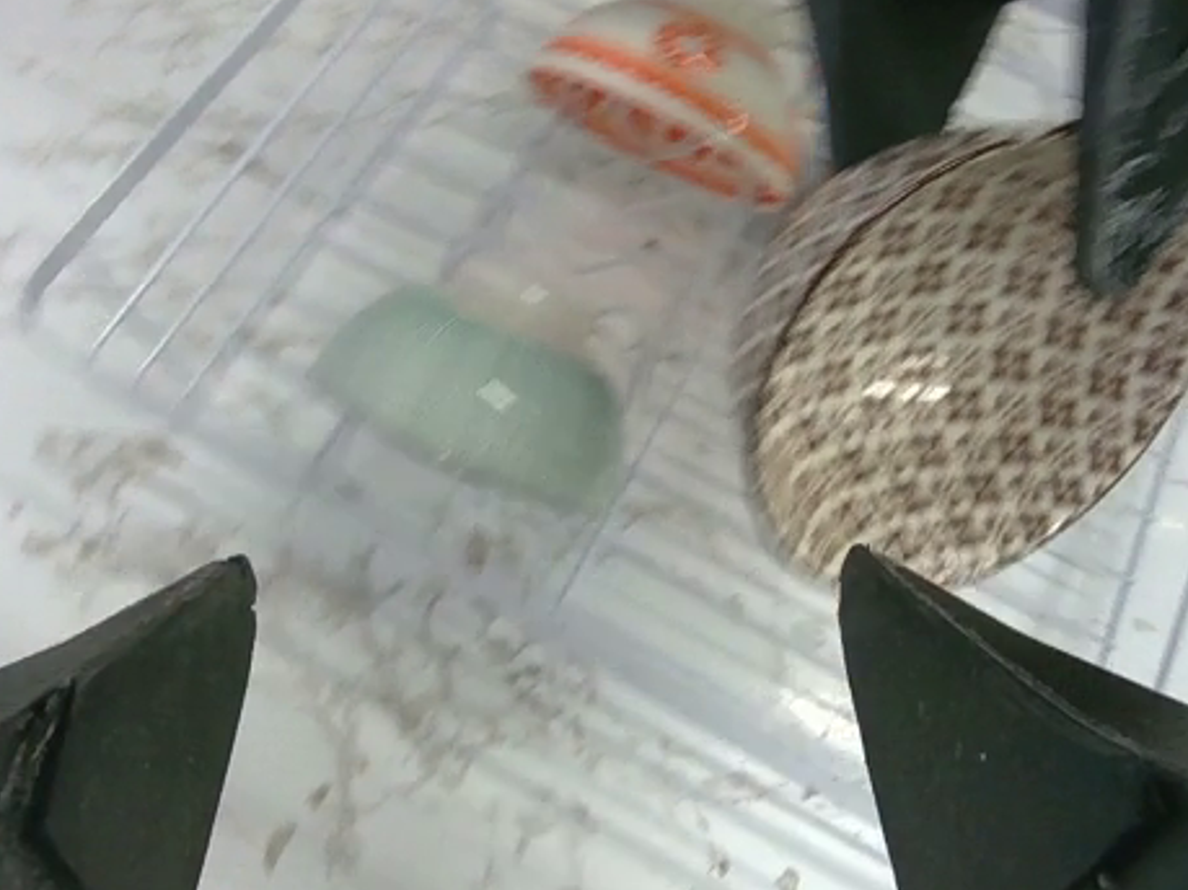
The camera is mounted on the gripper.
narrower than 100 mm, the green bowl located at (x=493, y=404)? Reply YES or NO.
YES

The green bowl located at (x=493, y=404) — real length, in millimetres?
Maybe 99 mm.

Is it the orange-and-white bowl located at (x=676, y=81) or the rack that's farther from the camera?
The rack is deeper.

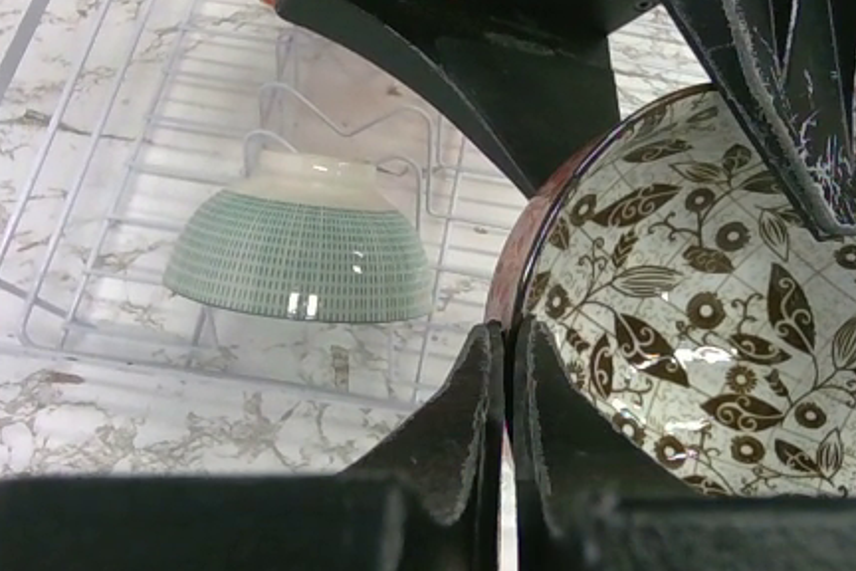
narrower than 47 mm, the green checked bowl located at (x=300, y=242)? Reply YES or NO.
NO

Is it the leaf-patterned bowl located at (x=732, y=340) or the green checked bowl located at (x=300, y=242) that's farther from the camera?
The green checked bowl is deeper.

